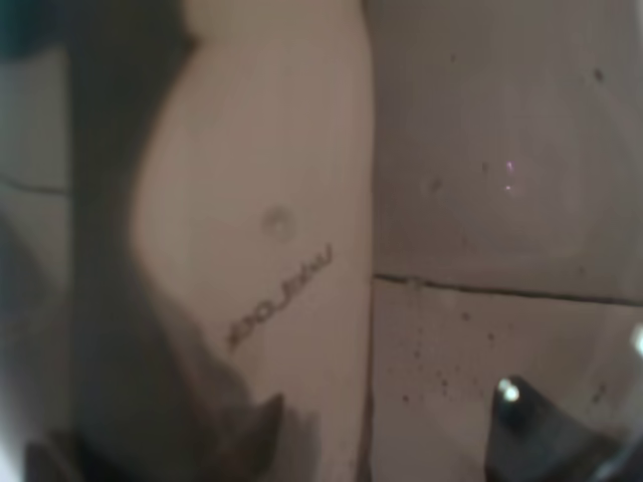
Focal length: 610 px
<question>Compute the depth of the point at <89, 465> in camera coordinates. Tell me briefly.</question>
<answer>About 90 mm from the camera.</answer>
<question>Estimate how far the point at <56, 459> lies from the point at <89, 465> in the physical scene. Tell me briefly.</question>
<answer>That's roughly 5 mm.</answer>
<question>Is the point at <56, 459> in excess of 200 mm from the lens? Yes or no?</question>
<answer>No</answer>
